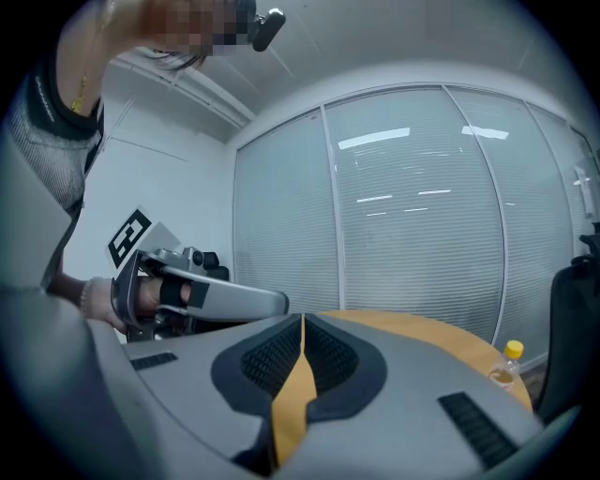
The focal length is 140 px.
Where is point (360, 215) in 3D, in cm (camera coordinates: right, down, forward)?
(36.9, -16.7, 84.7)

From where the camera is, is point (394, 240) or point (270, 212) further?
point (270, 212)

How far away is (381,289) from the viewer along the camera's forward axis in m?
0.775

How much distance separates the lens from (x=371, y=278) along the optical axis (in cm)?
80.6

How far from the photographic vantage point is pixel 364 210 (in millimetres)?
837

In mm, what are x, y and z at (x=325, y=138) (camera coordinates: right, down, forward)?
(187, -808, 958)

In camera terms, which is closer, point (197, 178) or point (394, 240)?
point (394, 240)

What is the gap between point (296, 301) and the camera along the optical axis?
103.6 cm

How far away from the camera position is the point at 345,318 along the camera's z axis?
72.1 centimetres

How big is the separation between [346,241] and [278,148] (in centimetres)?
103.2

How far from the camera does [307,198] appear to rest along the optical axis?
1022 millimetres

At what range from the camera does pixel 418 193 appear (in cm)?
67.6

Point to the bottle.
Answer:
(508, 364)

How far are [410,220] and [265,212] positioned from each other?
107.5cm

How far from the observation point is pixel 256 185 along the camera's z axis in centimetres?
127.5

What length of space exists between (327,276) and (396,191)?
0.693m

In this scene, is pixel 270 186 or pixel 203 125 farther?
pixel 203 125

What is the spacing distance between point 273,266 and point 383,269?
818 mm
